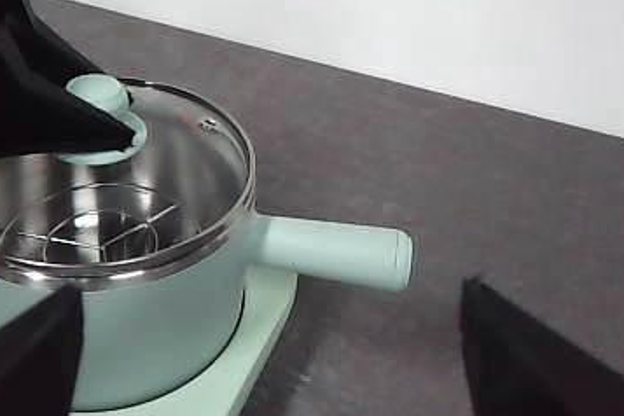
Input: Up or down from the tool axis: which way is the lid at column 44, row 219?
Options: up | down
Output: down
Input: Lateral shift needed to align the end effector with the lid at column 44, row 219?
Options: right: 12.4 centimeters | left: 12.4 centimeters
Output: left: 12.4 centimeters
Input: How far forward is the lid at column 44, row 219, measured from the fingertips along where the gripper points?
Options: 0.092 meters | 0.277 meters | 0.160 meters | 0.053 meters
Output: 0.277 meters
